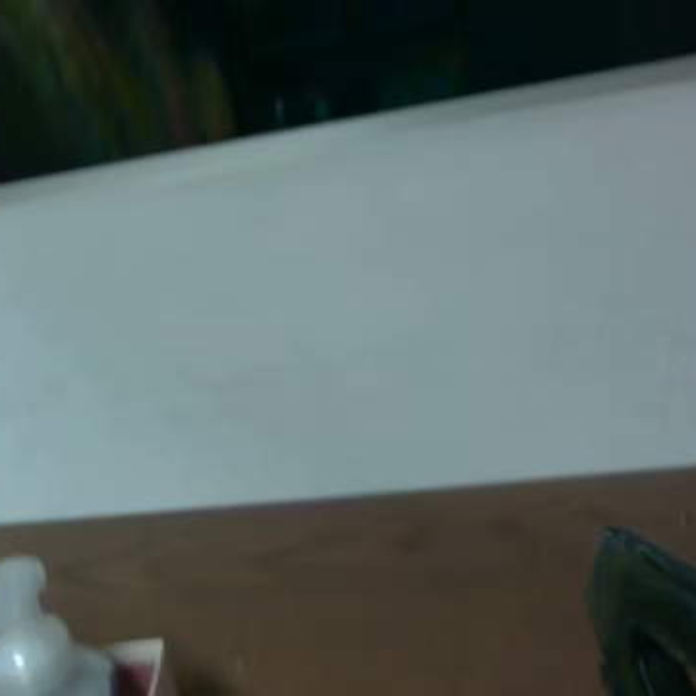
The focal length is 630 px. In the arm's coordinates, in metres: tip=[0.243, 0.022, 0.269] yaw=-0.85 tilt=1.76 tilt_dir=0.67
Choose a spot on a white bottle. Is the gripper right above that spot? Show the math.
White bottle: at (41, 666)
Spot straight below the gripper: below the image
Offset right in the image ≈ -0.153 m
Offset up in the image ≈ 0.181 m
Image right, in the arm's axes = (cos(yaw), sin(yaw)) = (cos(-0.85), sin(-0.85)) = (0.660, -0.751)
Image up, in the arm's axes = (-sin(yaw), cos(yaw)) = (0.751, 0.660)
Move = offset right · image right + offset up · image up = -0.153 · (0.660, -0.751) + 0.181 · (0.751, 0.660) = (0.035, 0.234) m
New position = tip + move = (0.243, 0.022) + (0.035, 0.234) = (0.278, 0.256) m
Distance to move = √(0.035² + 0.234²) = 0.237 m
Lined up (within 0.02 m)? 0.237 ≥ 0.02, so no
